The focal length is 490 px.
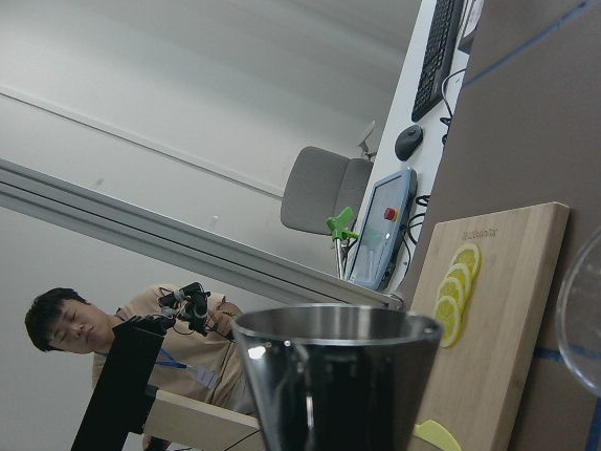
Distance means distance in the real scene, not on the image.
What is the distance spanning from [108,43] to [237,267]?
239.0cm

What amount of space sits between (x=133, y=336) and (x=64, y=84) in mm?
1846

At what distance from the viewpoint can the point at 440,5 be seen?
4.492 feet

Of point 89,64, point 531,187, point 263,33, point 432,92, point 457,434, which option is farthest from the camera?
point 263,33

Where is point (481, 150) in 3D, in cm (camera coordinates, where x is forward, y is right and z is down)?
(68.7, 25.2, -10.4)

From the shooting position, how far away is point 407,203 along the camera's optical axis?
1107 mm

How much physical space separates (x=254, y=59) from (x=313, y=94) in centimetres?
38.9

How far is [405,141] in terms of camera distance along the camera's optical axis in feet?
4.08

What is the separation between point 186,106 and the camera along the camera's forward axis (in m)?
2.67

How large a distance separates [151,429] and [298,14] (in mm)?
2065

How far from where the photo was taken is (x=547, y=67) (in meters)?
0.60

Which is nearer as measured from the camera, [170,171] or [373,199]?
[373,199]

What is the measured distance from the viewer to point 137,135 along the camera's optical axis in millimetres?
2574

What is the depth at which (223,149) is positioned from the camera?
2.67 meters

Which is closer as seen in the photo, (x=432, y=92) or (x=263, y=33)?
(x=432, y=92)

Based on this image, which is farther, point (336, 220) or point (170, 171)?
point (170, 171)

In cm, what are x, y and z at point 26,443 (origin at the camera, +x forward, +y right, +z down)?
(225.6, -129.9, 103.2)

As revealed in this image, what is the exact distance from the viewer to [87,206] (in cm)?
65.8

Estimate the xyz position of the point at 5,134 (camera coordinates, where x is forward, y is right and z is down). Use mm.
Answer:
(2441, -1496, -460)

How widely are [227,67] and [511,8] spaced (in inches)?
86.78

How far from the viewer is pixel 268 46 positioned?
2.81 meters

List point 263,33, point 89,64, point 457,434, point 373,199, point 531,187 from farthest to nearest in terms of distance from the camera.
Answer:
point 263,33 → point 89,64 → point 373,199 → point 531,187 → point 457,434

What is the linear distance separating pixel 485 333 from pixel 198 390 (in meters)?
1.42
